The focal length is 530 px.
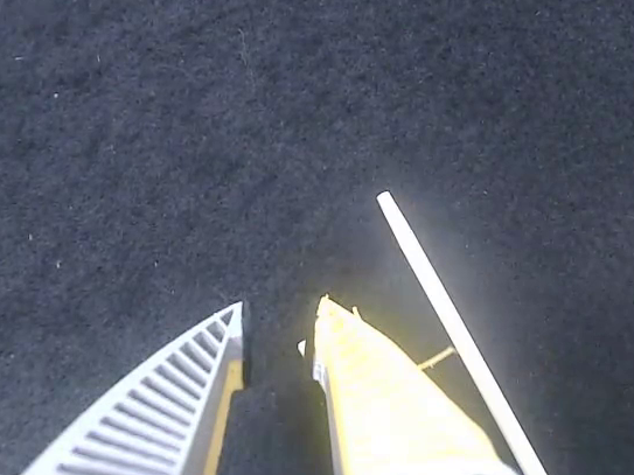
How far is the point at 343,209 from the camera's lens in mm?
186

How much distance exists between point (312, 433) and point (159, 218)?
3.38 inches

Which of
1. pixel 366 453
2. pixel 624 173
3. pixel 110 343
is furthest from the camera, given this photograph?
pixel 624 173

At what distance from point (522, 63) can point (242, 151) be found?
0.383ft

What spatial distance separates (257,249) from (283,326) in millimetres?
27

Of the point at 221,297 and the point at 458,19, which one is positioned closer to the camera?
the point at 221,297

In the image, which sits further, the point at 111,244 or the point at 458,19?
the point at 458,19

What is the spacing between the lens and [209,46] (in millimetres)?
197

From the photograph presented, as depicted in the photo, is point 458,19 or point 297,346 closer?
point 297,346

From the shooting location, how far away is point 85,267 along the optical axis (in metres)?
0.169

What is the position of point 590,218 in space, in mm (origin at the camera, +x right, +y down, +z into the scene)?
(101, -7, 196)

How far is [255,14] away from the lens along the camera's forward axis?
20.3 centimetres

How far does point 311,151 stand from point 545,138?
9.1 centimetres

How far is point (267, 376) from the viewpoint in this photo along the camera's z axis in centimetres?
16.7

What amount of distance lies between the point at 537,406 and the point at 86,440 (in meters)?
0.144

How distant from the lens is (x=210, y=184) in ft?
0.599

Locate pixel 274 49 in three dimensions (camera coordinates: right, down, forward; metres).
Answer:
(-0.016, -0.071, 0.200)

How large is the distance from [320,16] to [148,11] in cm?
6.4

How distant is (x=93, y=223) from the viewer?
0.570ft

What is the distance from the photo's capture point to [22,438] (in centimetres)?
15.3

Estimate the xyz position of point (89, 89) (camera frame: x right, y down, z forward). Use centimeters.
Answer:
(-8.0, -5.2, 18.6)

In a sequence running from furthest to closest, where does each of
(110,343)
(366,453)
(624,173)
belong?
1. (624,173)
2. (110,343)
3. (366,453)

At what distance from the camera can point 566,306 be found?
186 millimetres
